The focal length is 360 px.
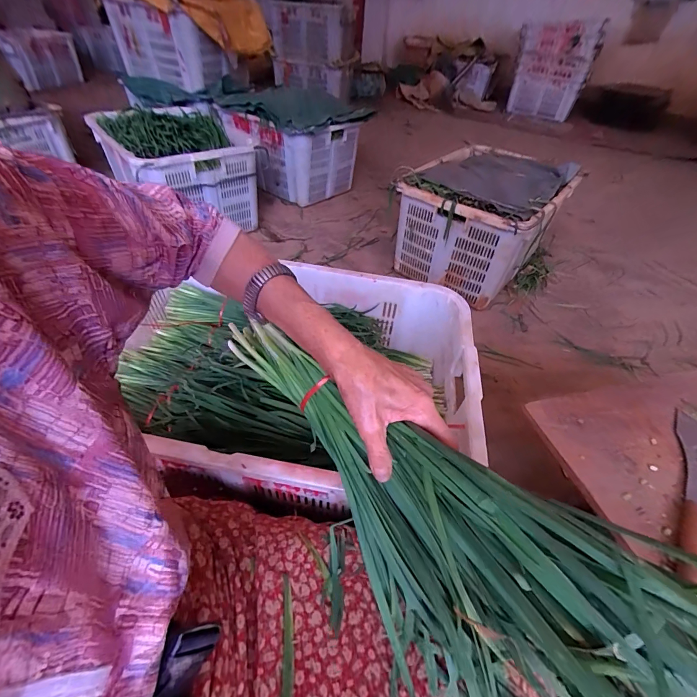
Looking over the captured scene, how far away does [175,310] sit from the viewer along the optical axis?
825 millimetres

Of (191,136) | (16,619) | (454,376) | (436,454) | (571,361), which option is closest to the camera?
(16,619)

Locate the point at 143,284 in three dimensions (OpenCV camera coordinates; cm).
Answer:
(-17.0, -5.3, 29.8)

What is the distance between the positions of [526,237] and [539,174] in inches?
16.22

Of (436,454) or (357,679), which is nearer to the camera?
(436,454)

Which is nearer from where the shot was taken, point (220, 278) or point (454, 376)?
point (220, 278)

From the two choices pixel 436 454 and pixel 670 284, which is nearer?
pixel 436 454

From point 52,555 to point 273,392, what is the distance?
18.00 inches

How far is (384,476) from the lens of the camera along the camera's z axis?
318 mm

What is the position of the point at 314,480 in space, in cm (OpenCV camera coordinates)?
(-4.2, 16.1, 43.5)

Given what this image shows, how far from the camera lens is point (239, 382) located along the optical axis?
61.6 cm

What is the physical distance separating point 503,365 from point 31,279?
1.13 m

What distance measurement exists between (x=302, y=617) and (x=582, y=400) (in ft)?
1.58

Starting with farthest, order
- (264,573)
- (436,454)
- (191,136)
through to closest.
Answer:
(191,136), (264,573), (436,454)

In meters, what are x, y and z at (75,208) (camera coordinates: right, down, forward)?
(-0.172, -0.089, 0.226)

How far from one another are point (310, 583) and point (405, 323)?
1.800 feet

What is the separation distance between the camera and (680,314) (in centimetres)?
141.0

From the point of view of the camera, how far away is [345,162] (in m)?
1.71

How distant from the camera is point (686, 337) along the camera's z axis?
132.6 cm

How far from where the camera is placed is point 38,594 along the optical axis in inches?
6.00

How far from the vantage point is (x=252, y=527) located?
1.502ft

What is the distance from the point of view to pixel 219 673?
0.994 feet

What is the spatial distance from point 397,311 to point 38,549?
71.2 cm
